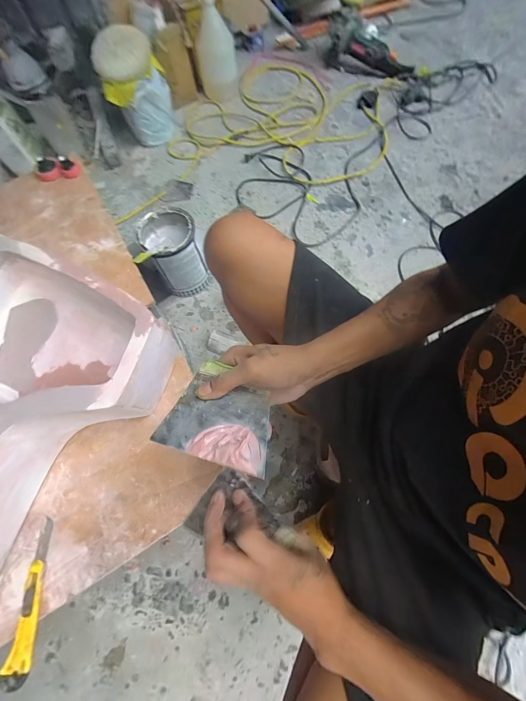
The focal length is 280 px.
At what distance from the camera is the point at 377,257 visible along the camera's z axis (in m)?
0.91

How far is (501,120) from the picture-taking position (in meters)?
1.11

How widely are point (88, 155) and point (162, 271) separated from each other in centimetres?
73.5

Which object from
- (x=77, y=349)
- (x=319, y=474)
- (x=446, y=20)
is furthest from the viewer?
(x=446, y=20)

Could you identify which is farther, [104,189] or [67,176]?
[104,189]

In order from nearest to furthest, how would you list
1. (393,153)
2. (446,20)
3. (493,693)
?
(493,693) → (393,153) → (446,20)

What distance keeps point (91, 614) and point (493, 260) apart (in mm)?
998

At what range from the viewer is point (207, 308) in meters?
0.88

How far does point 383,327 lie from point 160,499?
431 mm

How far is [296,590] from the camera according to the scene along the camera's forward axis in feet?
0.79

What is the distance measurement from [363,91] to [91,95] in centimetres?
112.2

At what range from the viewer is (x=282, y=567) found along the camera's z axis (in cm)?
24.3

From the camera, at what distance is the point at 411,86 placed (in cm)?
112.7

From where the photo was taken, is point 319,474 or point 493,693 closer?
point 493,693

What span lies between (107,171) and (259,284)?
1080 mm

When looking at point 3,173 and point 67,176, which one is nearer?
point 67,176

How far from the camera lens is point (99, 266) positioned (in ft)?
2.06

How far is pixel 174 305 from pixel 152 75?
807 millimetres

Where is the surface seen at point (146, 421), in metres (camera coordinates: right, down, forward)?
(-0.209, 0.128, 0.502)

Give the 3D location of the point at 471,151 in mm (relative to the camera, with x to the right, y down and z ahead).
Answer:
(777, -741, 1039)

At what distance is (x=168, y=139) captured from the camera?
3.677ft

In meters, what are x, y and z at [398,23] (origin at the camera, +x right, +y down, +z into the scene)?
(0.627, -1.510, 1.288)

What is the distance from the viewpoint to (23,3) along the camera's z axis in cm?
92.9
